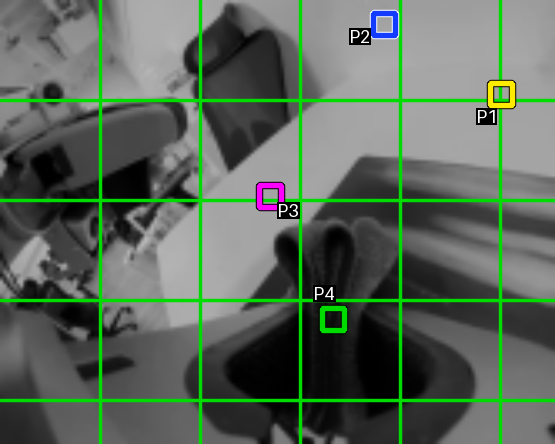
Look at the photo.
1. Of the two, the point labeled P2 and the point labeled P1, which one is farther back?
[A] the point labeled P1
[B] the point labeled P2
B
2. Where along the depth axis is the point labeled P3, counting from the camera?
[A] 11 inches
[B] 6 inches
A
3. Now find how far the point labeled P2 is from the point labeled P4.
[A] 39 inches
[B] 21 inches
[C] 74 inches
B
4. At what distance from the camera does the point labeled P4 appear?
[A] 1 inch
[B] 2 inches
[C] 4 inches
C
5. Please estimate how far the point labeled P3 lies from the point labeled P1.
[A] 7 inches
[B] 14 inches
B
